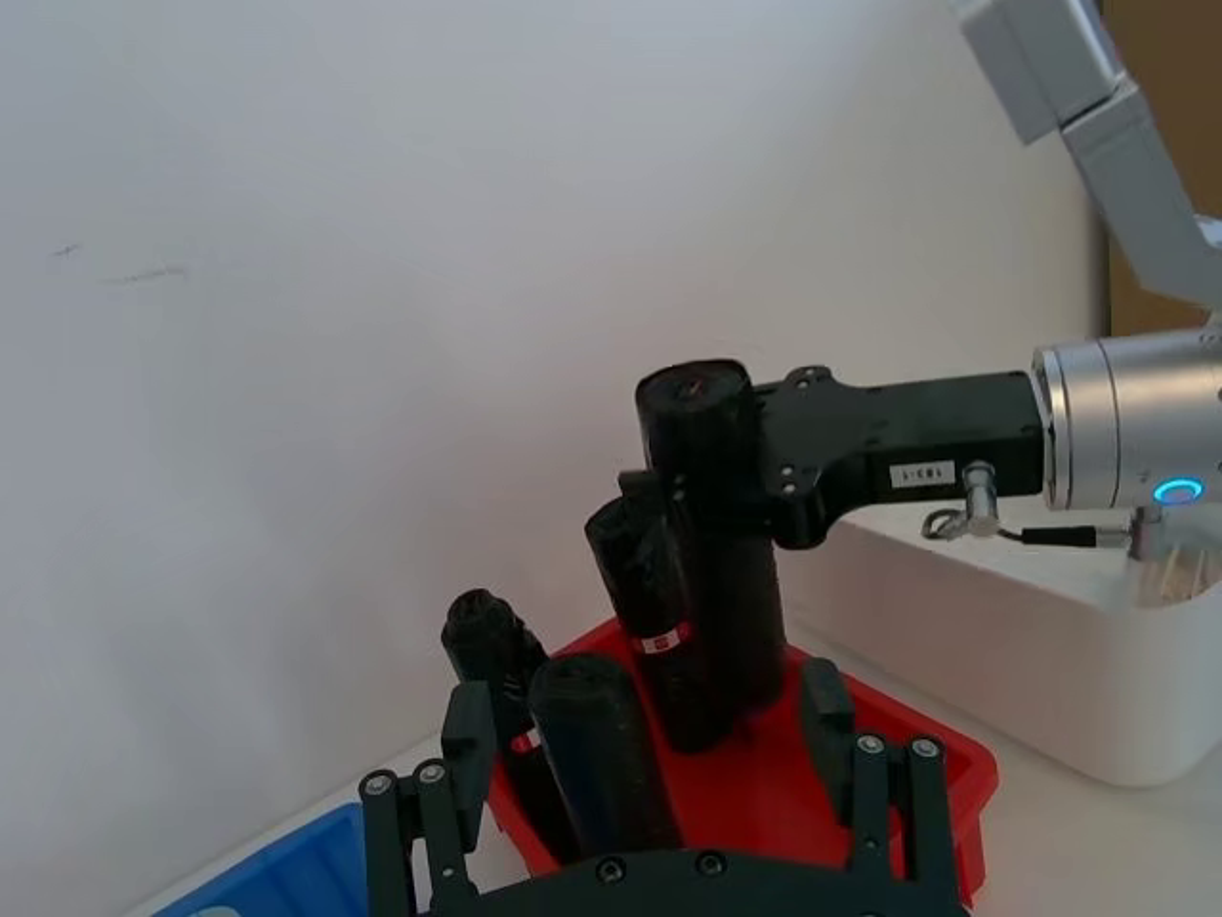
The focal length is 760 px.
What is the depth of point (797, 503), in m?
0.247
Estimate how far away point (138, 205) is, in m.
0.403
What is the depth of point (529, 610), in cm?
56.0
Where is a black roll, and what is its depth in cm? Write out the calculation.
Position in the image: (596, 763)
Edges: (553, 771), (650, 742)
Apparent size = sqrt((650 - 553)^2 + (771 - 742)^2) = 101 px
Actual size ≈ 3.8 cm
Depth = focal length * actual size / apparent size = 760 * 3.8 / 101 = 28.6 cm
